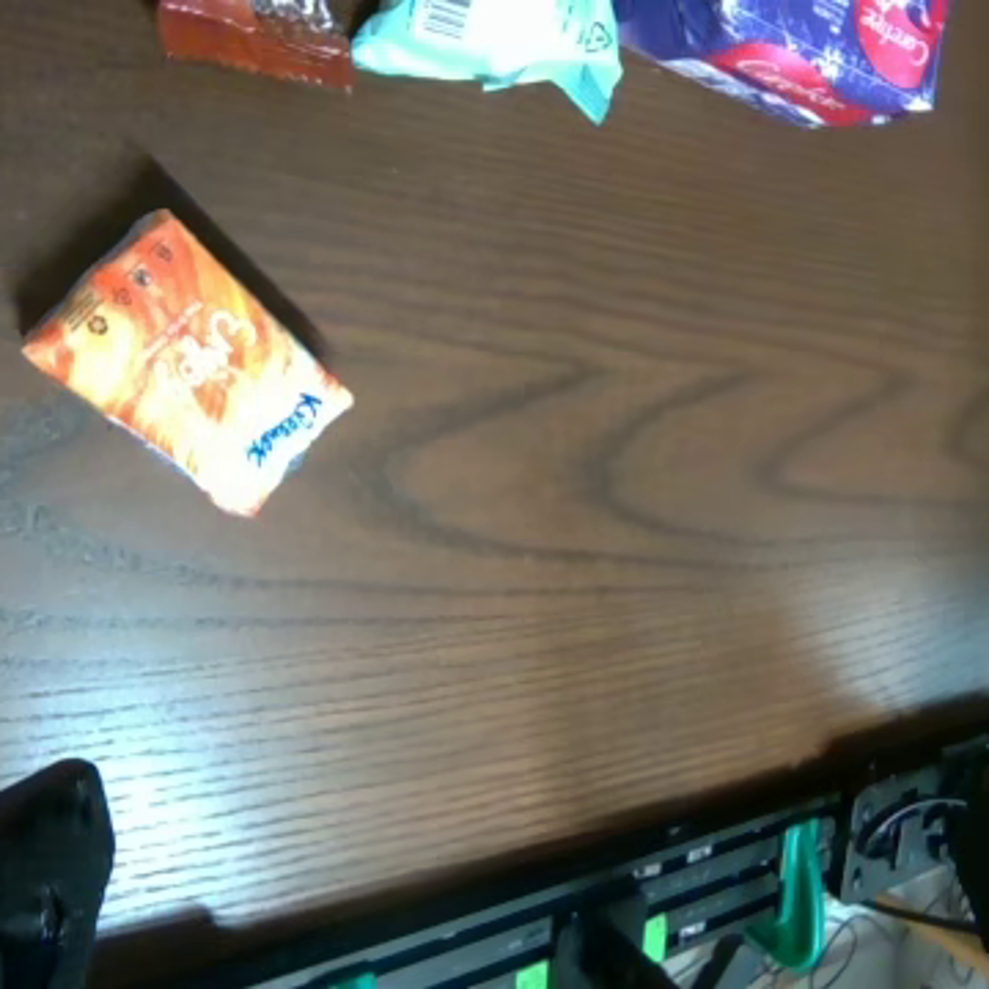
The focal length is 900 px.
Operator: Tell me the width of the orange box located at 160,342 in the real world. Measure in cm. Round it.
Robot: Roughly 5 cm.
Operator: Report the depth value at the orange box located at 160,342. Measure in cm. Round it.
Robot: Roughly 23 cm.
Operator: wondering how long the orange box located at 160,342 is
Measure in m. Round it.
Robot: Roughly 0.07 m.
